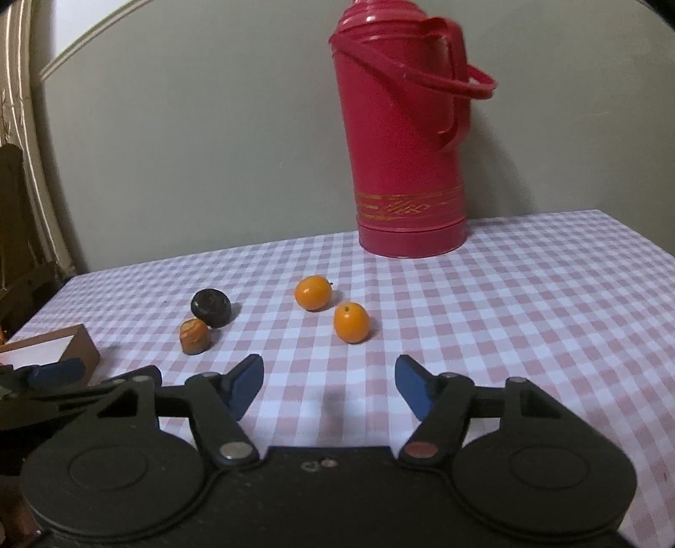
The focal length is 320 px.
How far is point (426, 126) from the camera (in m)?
0.293
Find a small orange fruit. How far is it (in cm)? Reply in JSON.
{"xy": [350, 320], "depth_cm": 23.4}
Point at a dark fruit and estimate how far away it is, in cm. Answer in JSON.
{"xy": [209, 305], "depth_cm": 29.3}
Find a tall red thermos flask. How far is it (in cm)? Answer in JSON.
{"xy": [397, 107], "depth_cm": 28.6}
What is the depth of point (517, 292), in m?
0.266
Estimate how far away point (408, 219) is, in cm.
34.7
